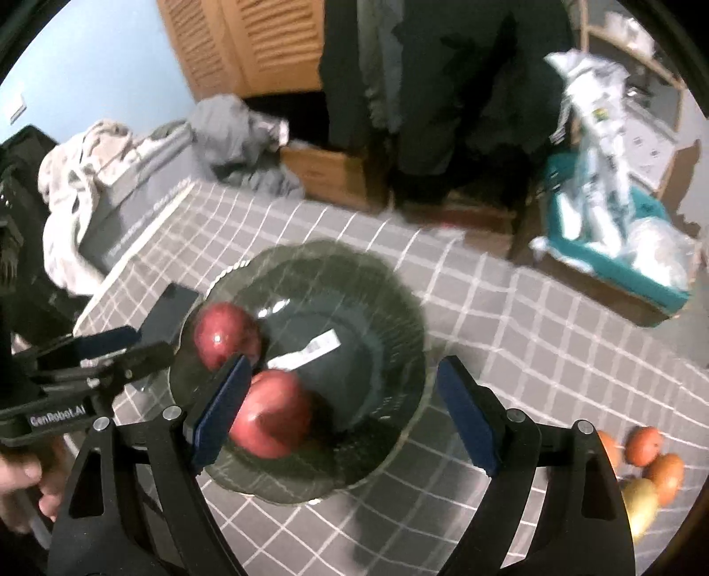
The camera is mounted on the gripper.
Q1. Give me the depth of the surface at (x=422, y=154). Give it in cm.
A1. roughly 42.2cm

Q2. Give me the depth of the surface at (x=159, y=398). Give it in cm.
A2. roughly 24.8cm

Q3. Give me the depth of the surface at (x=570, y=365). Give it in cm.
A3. roughly 18.8cm

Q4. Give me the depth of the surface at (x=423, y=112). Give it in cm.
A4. roughly 35.9cm

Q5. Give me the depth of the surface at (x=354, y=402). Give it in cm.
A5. roughly 22.4cm

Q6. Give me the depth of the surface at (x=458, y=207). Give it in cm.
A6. roughly 64.8cm

